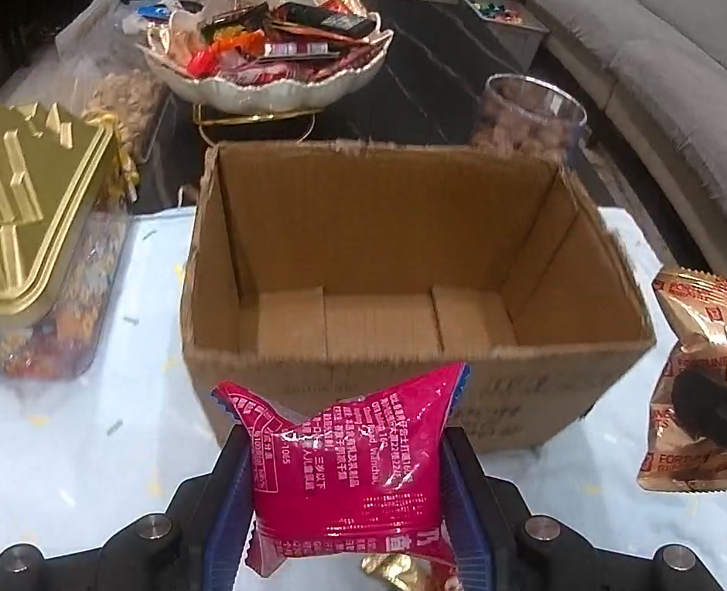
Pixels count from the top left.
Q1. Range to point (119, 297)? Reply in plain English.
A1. The estimated depth of point (119, 297) from the camera is 0.373 m.

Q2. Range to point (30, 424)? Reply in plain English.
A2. The estimated depth of point (30, 424) from the camera is 0.294 m.

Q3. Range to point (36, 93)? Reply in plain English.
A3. The estimated depth of point (36, 93) from the camera is 1.338 m.

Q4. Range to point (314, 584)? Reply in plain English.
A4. The estimated depth of point (314, 584) from the camera is 0.259 m.

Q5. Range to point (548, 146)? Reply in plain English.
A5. The estimated depth of point (548, 146) from the camera is 0.375 m.

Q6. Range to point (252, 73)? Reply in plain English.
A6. The estimated depth of point (252, 73) from the camera is 0.431 m.

